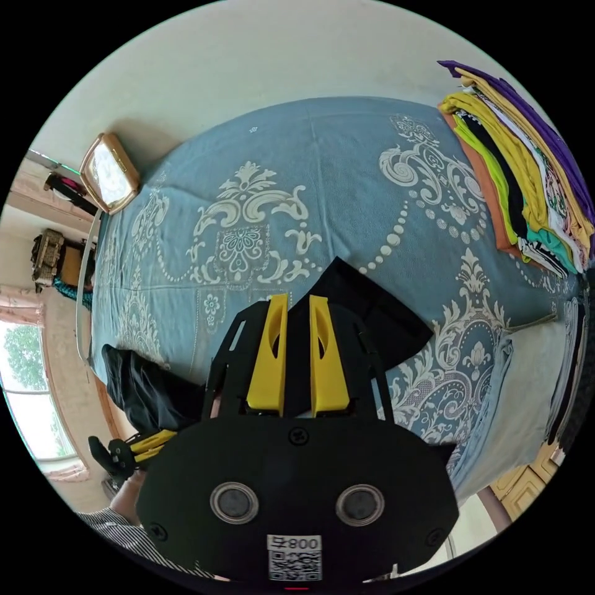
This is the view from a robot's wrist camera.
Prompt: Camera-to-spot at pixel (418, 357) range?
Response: Somewhere near 0.210 metres.

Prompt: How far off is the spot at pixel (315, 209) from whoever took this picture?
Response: About 0.264 metres.

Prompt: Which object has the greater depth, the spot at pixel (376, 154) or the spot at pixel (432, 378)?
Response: The spot at pixel (376, 154) lies farther out.

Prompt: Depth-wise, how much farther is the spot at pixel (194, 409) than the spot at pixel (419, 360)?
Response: by 0.063 metres

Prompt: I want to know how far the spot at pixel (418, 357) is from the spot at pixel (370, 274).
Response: Close to 0.139 metres.

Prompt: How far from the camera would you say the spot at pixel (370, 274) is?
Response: It's about 0.236 metres away.

